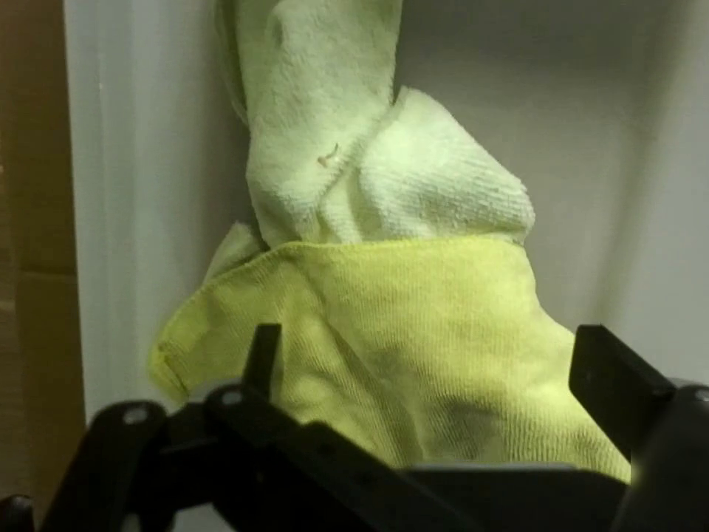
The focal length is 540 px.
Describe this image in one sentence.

A black two-fingered gripper is over a bright yellow cloth and a paler yellow-green one, both crumpled in a white bin.

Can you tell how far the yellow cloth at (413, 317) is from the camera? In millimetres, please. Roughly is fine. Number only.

225

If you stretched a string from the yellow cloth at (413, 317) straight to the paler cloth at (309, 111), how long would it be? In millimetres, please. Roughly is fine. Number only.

103

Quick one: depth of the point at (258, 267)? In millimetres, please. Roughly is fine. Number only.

258

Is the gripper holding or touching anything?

Nothing clearly gripped; fingers open over the bright yellow cloth

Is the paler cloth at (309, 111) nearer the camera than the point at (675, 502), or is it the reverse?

point at (675, 502)

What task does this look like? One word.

Picking

